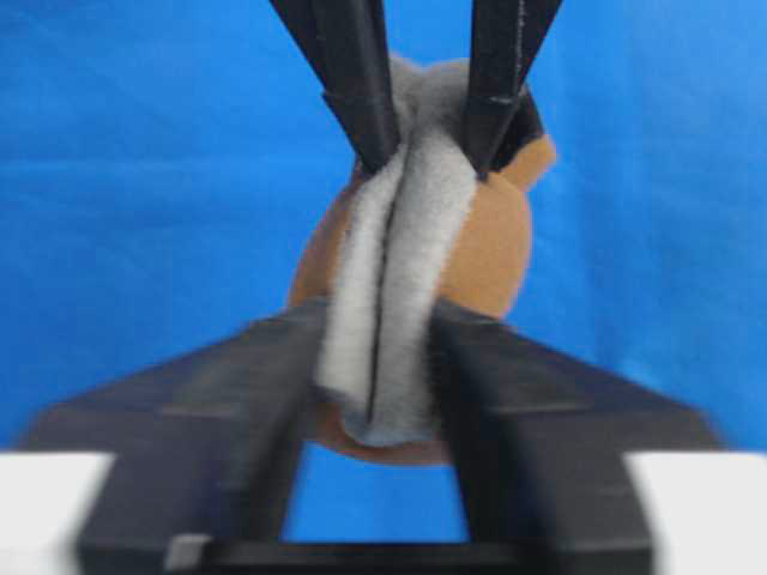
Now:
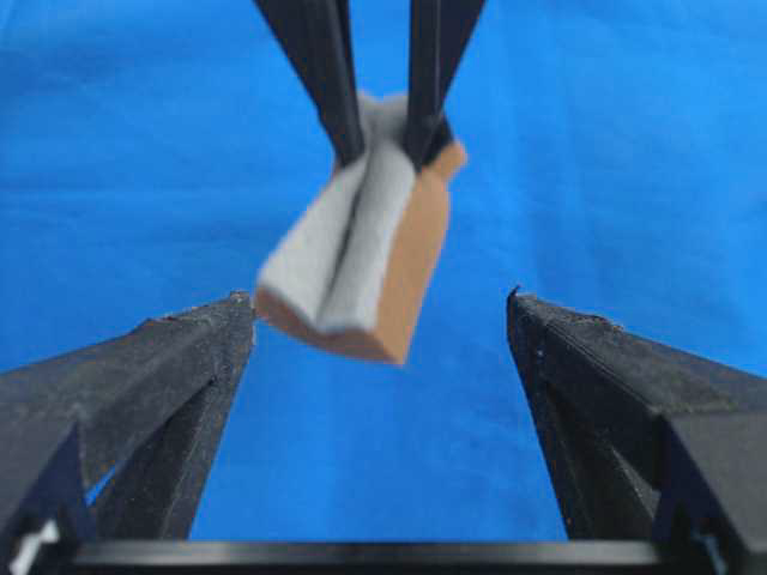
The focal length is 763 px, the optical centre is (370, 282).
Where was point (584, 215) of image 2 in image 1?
[646, 200]
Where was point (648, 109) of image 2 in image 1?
[730, 62]
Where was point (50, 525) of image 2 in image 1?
on the gripper
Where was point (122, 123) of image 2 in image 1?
[87, 77]
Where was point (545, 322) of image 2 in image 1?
on the gripper
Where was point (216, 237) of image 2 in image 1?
[205, 224]
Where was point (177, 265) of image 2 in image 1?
[160, 259]
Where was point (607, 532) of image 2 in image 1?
on the gripper
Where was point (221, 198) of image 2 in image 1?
[209, 174]
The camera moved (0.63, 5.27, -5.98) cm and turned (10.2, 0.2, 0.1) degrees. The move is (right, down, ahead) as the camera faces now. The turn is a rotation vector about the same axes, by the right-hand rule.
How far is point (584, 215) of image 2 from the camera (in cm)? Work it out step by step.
In image 1: (646, 200)
Lens distortion: small
Corrected for the turn = (646, 200) rotated by (-10.2, -0.2, -0.1) degrees = (642, 336)
Shift in y = 336 - 215 = 121 px
Pixels from centre = 336 - 282 = 54 px
Depth = (focal length * move down - pixels from centre * move ahead) / shift = (763 * 5.27 - 54 * (-5.98)) / 121 = (4021.01 - (-322.92)) / 121 = 4343.93 / 121 = 35.9 cm
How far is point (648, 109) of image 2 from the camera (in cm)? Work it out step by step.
In image 1: (730, 62)
Lens distortion: small
Corrected for the turn = (730, 62) rotated by (-10.2, -0.2, -0.1) degrees = (714, 203)
Shift in y = 203 - 109 = 94 px
Pixels from centre = 203 - 282 = -79 px
Depth = (focal length * move down - pixels from centre * move ahead) / shift = (763 * 5.27 - (-79) * (-5.98)) / 94 = (4021.01 - 472.42) / 94 = 3548.59 / 94 = 37.8 cm
